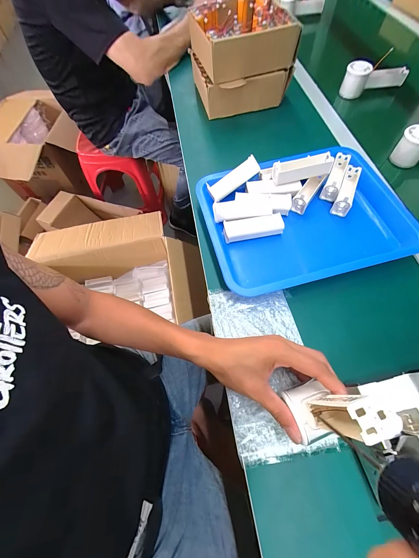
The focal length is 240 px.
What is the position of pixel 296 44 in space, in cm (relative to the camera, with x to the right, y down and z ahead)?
(19.6, -53.0, 53.2)

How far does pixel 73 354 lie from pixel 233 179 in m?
0.37

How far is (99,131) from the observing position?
37.06 inches

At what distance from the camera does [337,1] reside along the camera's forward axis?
1.22 metres

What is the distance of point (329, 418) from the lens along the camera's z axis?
9.70 inches

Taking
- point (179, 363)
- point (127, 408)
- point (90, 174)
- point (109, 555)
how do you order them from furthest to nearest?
point (90, 174) > point (179, 363) > point (127, 408) > point (109, 555)

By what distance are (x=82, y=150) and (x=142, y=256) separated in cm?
61.9

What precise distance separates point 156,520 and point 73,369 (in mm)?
329

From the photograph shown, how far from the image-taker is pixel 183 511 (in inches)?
16.15

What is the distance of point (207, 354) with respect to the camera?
0.29 m

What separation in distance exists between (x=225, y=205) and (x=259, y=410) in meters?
0.33

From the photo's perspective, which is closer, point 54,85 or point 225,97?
point 225,97

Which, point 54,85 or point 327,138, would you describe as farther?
point 54,85

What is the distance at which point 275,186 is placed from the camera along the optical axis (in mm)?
442

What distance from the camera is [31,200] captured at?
1266 mm

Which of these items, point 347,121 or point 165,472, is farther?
point 347,121

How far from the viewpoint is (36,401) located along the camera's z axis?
21.1 cm

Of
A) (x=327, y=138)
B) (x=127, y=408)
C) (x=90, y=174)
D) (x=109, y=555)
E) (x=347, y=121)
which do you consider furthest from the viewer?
(x=90, y=174)

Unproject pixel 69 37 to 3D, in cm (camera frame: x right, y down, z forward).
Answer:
(-42.9, -74.2, 72.3)

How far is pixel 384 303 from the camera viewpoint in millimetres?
358

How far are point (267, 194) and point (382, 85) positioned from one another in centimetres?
55.0

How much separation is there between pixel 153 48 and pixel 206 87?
0.33m

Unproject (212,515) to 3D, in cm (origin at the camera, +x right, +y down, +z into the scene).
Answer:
(0.6, 42.9, 43.1)
